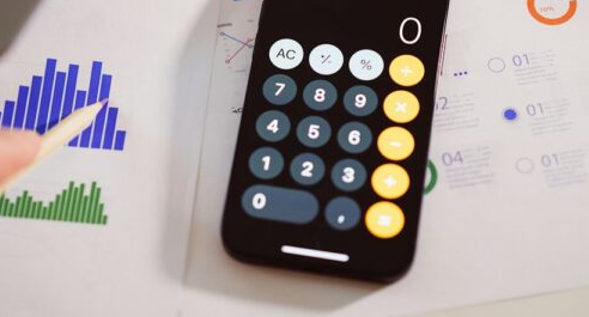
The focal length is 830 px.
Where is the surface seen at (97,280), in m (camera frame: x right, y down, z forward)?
(-0.10, 0.06, 0.44)

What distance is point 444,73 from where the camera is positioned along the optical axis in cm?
47

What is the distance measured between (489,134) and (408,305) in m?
0.10

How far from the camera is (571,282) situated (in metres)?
0.43

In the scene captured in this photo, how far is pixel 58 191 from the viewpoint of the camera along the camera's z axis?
45 centimetres

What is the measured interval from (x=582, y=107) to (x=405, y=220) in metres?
0.12

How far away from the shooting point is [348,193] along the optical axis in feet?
1.43

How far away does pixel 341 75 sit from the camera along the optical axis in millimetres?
456

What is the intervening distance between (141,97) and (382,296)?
172 millimetres

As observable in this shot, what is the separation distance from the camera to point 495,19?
1.55ft

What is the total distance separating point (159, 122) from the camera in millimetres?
462

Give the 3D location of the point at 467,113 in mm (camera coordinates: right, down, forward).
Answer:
(95, -25, 459)

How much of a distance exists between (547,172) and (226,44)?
191 mm

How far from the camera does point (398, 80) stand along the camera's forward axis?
453 mm

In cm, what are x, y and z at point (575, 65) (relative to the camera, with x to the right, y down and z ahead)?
(16, -5, 46)

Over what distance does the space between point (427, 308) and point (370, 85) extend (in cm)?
12

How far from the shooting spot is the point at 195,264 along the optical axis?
0.44m

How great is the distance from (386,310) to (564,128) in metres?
0.14
